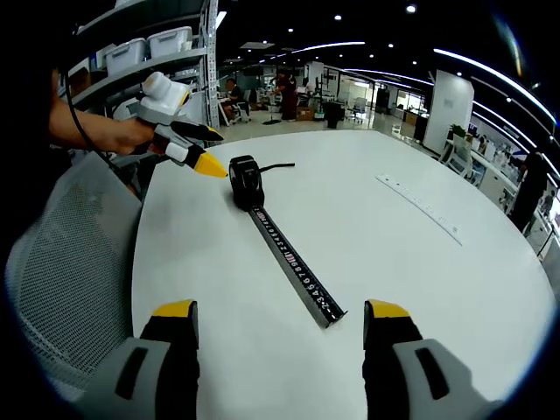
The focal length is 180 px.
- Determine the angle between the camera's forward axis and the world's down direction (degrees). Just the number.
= 52
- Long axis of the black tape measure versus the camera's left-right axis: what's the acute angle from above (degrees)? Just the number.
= 60
